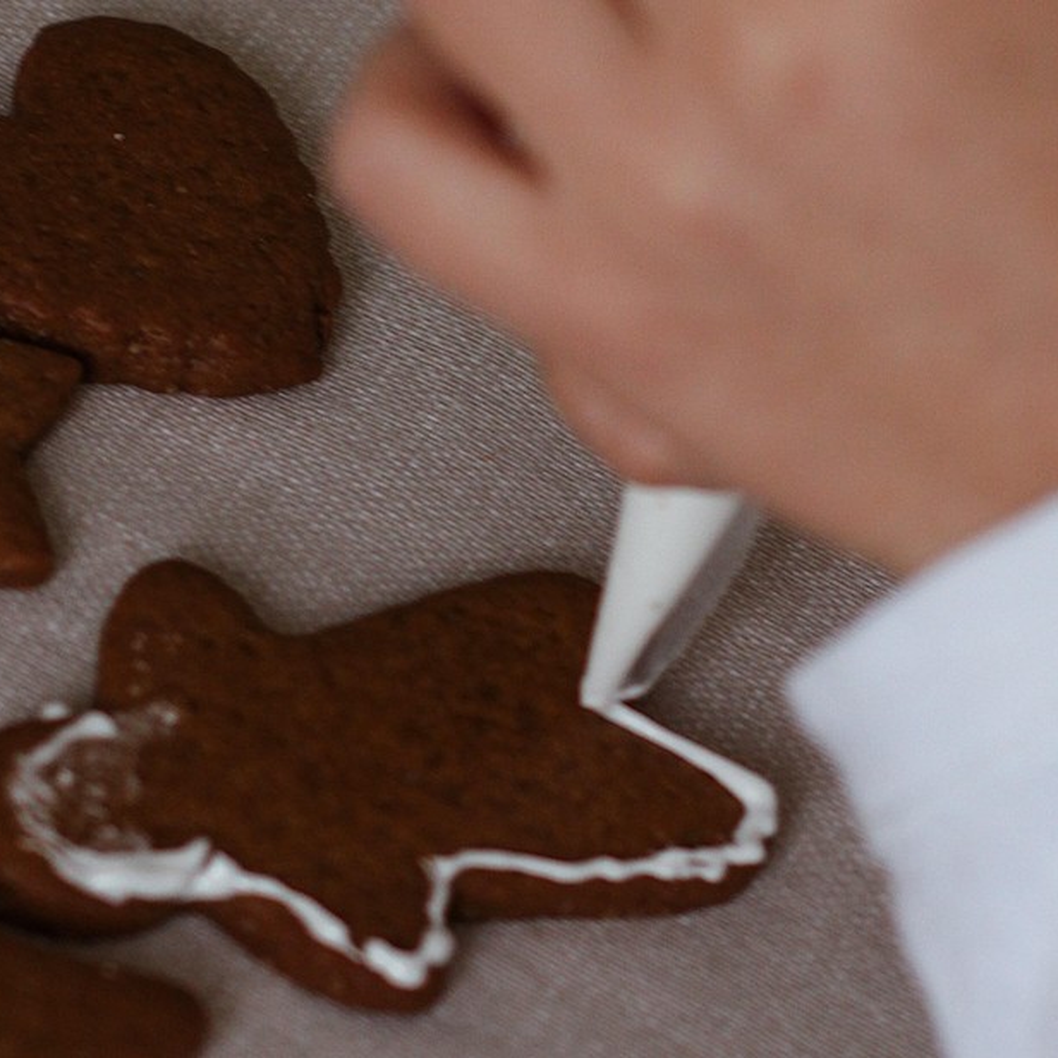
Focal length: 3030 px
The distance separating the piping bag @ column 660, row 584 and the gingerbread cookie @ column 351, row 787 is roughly 4.1 centimeters.
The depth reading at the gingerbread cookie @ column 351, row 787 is 33.2 centimeters.
